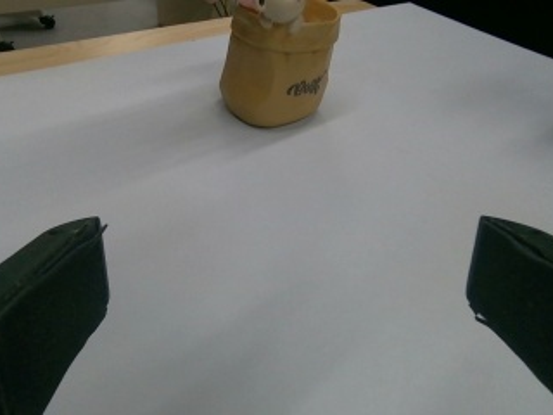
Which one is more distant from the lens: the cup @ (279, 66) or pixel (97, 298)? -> the cup @ (279, 66)
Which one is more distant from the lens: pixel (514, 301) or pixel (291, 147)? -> pixel (291, 147)
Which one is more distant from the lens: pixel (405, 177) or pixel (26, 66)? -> pixel (26, 66)
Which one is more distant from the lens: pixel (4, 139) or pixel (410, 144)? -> pixel (410, 144)
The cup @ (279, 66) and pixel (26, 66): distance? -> 0.265 meters
